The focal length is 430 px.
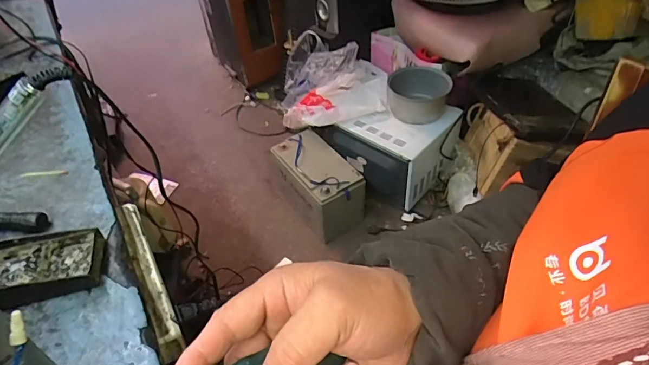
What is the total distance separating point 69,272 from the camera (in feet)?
1.522

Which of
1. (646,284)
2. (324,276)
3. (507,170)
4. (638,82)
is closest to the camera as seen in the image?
(646,284)

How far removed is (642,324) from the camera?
18.8 cm

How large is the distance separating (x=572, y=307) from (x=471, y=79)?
1.479 meters

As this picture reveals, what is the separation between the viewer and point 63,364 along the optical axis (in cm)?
39.8

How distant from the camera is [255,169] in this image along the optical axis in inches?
71.78

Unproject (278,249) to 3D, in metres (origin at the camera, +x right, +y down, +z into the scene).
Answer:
(-0.162, 0.238, 1.518)

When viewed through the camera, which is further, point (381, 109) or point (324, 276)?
point (381, 109)

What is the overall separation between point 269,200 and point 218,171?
29.2 cm

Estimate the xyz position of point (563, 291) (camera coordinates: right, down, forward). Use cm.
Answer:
(13.6, 6.2, 24.5)

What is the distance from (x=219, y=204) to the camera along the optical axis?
1673 mm

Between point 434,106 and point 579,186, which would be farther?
point 434,106

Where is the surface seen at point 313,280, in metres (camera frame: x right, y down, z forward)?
(-0.007, 0.061, 0.265)

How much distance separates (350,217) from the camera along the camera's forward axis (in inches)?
56.85

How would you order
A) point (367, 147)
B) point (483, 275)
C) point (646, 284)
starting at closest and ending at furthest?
point (646, 284)
point (483, 275)
point (367, 147)

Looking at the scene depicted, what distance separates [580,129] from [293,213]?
3.287ft

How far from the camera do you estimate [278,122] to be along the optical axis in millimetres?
1994

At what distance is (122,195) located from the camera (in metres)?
1.322

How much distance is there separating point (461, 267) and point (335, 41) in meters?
1.601

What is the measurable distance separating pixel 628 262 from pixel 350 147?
1.303 metres

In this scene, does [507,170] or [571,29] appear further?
[571,29]

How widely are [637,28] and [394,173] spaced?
3.227 ft

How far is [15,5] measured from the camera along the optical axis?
1.016 m
